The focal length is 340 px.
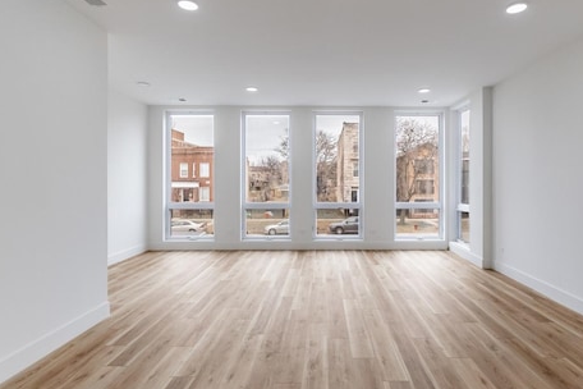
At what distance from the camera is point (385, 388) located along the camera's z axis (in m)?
2.22

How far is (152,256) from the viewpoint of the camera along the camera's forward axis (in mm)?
6768

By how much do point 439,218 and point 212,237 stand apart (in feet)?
15.4

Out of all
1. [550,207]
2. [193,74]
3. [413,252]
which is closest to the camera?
[550,207]

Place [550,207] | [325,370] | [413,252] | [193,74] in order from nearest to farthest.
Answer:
[325,370], [550,207], [193,74], [413,252]

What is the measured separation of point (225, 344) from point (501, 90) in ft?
16.6

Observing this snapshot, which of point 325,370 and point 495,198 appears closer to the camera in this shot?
point 325,370

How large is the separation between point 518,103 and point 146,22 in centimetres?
463

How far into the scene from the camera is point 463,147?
6.35 m

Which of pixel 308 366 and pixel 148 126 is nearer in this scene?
pixel 308 366

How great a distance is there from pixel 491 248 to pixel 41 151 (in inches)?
227

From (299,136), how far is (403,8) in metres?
4.31

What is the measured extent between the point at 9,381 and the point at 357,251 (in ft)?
17.4

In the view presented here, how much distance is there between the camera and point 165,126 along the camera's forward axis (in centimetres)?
736

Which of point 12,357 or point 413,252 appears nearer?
point 12,357

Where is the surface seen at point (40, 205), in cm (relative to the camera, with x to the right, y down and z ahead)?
(-192, 8, 294)

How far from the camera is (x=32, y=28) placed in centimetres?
284

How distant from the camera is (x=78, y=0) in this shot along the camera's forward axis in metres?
3.09

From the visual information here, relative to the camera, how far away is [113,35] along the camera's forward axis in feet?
12.4

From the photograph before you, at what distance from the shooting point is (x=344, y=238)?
7127mm

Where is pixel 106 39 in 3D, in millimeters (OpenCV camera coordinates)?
(-1841, -1580, 3700)

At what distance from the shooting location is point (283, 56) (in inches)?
162

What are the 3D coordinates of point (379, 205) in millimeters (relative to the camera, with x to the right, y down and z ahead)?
(1824, 219, 6917)
